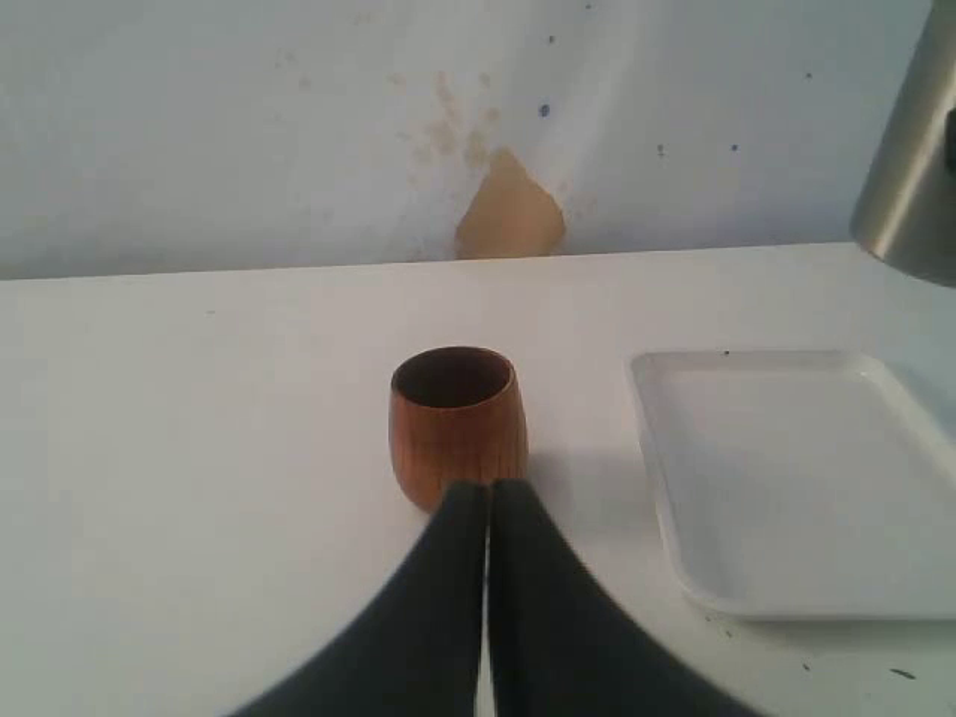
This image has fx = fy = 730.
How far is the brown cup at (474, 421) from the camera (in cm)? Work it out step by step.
Actual size ~ 7.2 cm
Edges: (390, 439), (523, 411)
Size in pixels = sqrt((523 - 390)**2 + (439 - 411)**2) = 136 px
Distance from the camera = focal length * actual size / size in pixels = 730 * 7.2 / 136 = 38.6 cm
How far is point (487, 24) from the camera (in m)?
0.687
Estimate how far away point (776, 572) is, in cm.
36.3
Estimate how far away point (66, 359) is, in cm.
60.6
